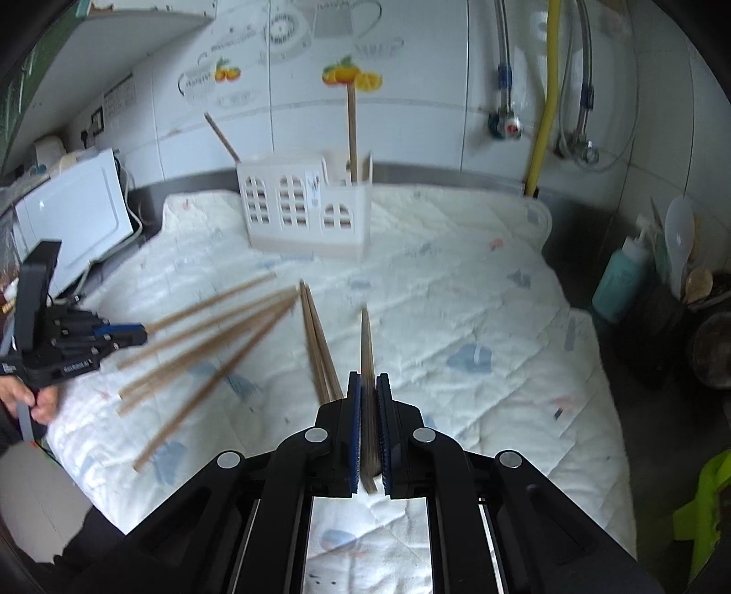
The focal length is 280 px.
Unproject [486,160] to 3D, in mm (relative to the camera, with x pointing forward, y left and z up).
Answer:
(378, -197, 244)

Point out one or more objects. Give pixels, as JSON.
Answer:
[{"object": "teal soap bottle", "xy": [622, 279]}, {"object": "white appliance", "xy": [69, 220]}]

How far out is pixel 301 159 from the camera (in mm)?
307

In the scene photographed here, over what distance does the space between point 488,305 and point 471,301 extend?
2.1 centimetres

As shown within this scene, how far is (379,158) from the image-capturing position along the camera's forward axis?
41.9 centimetres

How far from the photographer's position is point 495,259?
0.391 metres

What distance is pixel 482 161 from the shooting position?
382 mm

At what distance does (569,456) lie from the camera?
159 millimetres

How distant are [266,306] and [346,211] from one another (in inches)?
6.14

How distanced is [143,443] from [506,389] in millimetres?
319

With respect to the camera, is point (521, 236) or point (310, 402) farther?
point (521, 236)

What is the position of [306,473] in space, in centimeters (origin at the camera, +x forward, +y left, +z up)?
(6.1, 1.5, -4.0)

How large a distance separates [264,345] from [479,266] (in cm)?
30.1

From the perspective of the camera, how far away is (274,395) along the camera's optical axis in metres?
0.216

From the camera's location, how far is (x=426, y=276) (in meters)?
0.351

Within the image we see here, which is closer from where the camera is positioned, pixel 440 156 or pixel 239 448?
pixel 239 448

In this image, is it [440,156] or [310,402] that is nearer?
[310,402]

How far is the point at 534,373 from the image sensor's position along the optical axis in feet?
0.739
